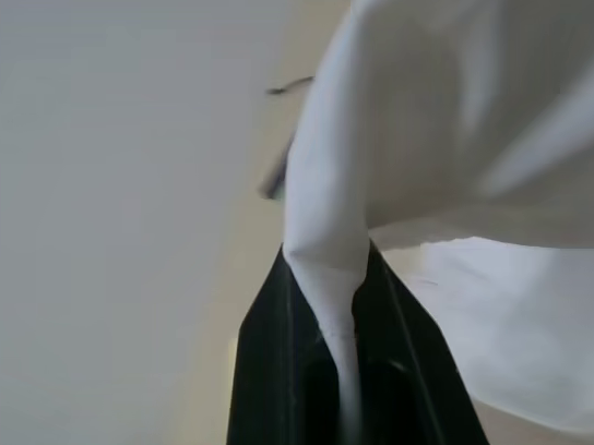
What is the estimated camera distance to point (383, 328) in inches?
2.57

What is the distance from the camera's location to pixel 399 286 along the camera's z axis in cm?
7.0

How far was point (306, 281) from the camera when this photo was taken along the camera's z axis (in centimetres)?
6.7

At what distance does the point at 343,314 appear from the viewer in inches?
2.57

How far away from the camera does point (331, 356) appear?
6.3cm

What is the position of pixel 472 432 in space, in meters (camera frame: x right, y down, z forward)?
(0.025, 0.030, 0.063)

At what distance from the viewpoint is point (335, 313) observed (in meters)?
0.07

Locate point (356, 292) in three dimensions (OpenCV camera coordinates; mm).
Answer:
(9, 11, 69)

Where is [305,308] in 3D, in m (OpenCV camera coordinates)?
(0.001, 0.013, 0.065)

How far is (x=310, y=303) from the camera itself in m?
0.07

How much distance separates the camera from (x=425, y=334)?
2.61 inches

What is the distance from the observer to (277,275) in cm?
6.9
